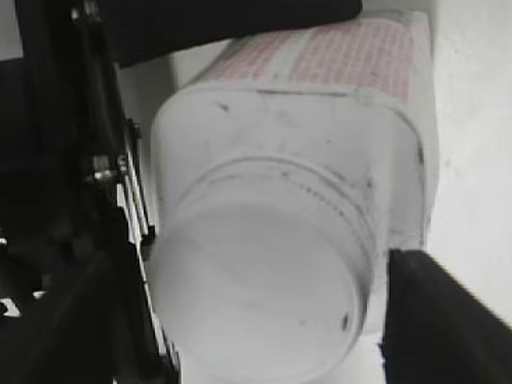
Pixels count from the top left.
Q: Using the usual image convention with the origin at the top-left corner, which has a smaller row index: the bottle at (296, 152) or the white cap at (261, 261)?
A: The bottle
Q: Reading the photo row by row from the top, which of the white cap at (261, 261) or the bottle at (296, 152) would you reach first?
A: The bottle
